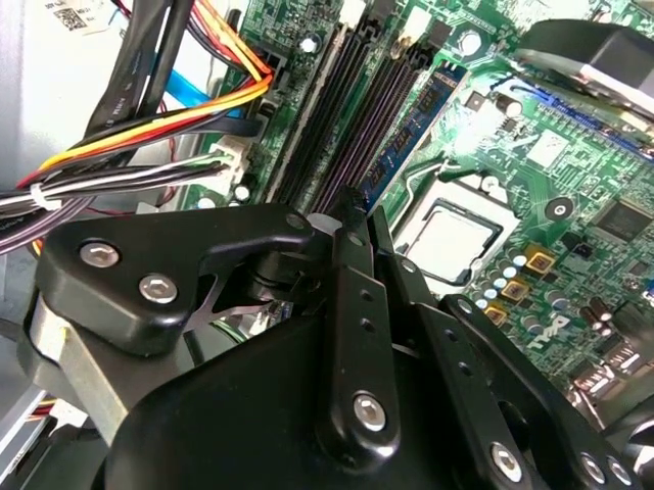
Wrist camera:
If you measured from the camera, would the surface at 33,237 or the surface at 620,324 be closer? the surface at 33,237
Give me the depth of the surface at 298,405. approximately 6.9 cm
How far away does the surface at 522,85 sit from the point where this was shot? approximately 14.1 cm
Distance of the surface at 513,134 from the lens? approximately 16.5 cm
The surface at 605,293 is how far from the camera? approximately 20.4 cm
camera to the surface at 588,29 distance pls approximately 9.5 cm
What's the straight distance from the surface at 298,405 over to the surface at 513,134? approximately 14.5 cm
